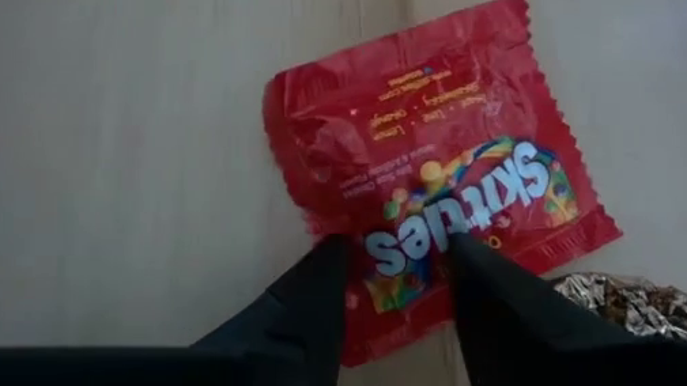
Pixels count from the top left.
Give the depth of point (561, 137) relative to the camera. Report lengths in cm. Roughly 11.6 cm.
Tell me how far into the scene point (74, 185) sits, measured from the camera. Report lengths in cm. Roughly 10.2 cm.
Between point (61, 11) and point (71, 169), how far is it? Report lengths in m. Roughly 0.043 m.
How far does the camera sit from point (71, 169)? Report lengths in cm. Roughly 10.3 cm.
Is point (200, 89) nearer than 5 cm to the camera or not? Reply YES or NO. NO.
